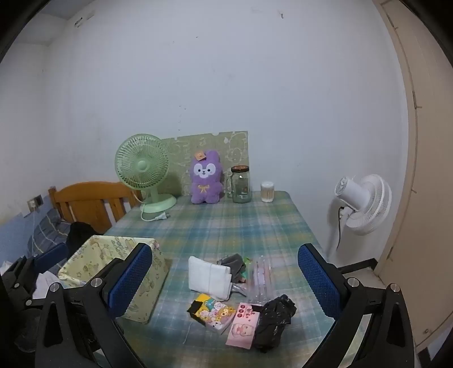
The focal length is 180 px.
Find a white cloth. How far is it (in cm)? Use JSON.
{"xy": [209, 279], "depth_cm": 29.0}
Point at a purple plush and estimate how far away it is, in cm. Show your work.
Position in the image: (206, 187)
Edge pixels: (205, 152), (207, 202)
Span in pixels = √((207 − 205)² + (202 − 152)²) = 50 px
Actual span ≈ 21.3 cm
Distance from the camera = focal length × actual span ÷ span in pixels = 180 × 21.3 ÷ 50 = 76.7 cm
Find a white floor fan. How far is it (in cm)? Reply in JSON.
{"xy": [367, 198], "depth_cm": 56.3}
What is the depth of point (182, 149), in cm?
75.8
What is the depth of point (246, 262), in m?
0.345
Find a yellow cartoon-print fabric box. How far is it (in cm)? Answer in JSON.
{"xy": [99, 249], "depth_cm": 34.6}
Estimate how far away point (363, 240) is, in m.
0.879
